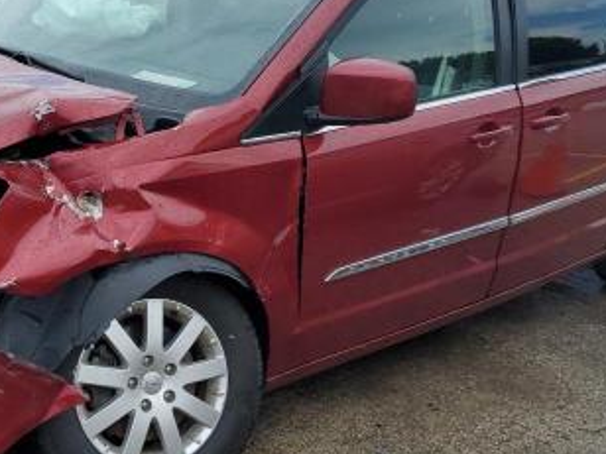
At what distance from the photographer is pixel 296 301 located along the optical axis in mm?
3280

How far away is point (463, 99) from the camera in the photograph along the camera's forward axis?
3.78m

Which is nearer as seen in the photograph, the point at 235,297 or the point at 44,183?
the point at 44,183

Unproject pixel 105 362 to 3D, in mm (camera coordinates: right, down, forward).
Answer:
(-548, 377, 2836)

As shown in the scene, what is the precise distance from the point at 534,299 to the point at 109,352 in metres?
3.00

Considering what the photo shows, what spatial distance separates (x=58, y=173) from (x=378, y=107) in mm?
991

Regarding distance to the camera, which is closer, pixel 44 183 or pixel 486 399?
pixel 44 183

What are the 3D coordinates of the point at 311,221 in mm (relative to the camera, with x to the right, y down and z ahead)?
(26, -19, 3256)

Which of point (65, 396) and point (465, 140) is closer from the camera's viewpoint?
point (65, 396)

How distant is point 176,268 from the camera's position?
2.84 metres

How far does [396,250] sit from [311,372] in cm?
51

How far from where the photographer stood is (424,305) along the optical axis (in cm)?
384

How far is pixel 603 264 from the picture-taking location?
524 centimetres

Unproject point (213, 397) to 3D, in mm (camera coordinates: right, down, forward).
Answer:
(-266, 506, 3053)

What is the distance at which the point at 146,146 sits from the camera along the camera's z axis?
2.85m

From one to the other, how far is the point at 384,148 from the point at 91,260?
3.90 ft

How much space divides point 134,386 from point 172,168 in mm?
619

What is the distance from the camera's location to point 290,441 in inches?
141

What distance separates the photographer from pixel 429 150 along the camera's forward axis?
142 inches

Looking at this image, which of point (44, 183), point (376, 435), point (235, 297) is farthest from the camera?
point (376, 435)

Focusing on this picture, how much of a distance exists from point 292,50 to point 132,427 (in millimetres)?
1242

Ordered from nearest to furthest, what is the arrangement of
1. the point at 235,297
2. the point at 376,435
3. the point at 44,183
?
the point at 44,183, the point at 235,297, the point at 376,435

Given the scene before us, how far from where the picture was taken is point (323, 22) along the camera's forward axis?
3278 millimetres
